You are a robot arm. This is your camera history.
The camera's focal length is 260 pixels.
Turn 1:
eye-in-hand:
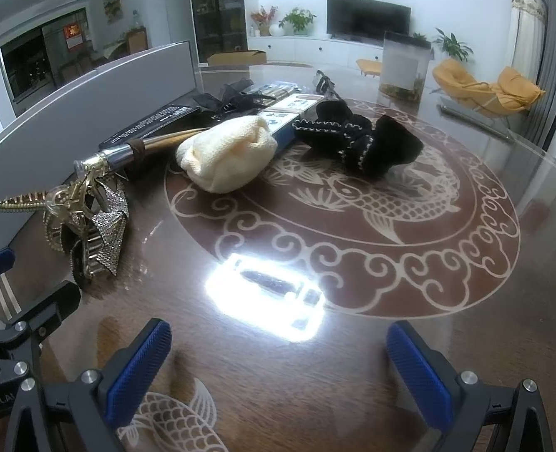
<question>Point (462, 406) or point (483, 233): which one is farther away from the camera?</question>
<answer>Point (483, 233)</answer>
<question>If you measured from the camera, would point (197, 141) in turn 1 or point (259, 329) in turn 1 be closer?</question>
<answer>Point (259, 329) in turn 1</answer>
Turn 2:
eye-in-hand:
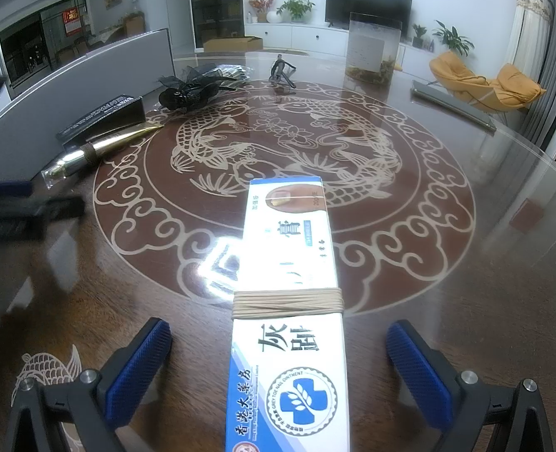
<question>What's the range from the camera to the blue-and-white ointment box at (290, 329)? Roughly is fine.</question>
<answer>Approximately 9 cm</answer>
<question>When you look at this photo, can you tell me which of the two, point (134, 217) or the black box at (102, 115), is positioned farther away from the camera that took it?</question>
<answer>The black box at (102, 115)</answer>
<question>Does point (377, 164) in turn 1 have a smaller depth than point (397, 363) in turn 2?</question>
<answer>Nope</answer>
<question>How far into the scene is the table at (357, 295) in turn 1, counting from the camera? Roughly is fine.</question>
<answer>Approximately 13 cm</answer>
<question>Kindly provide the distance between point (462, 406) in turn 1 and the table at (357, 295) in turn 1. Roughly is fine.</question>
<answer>Approximately 9 cm</answer>
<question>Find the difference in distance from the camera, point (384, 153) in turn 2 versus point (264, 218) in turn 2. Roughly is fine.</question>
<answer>Approximately 9 cm</answer>
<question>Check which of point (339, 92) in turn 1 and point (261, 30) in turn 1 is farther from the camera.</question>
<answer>Point (261, 30) in turn 1</answer>
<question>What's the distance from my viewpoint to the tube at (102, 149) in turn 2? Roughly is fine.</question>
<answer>Approximately 21 cm</answer>
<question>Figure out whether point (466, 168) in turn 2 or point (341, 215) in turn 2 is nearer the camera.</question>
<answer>Point (341, 215) in turn 2</answer>
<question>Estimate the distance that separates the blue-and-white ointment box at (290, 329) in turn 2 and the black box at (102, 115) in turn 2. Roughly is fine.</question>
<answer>Approximately 28 cm</answer>
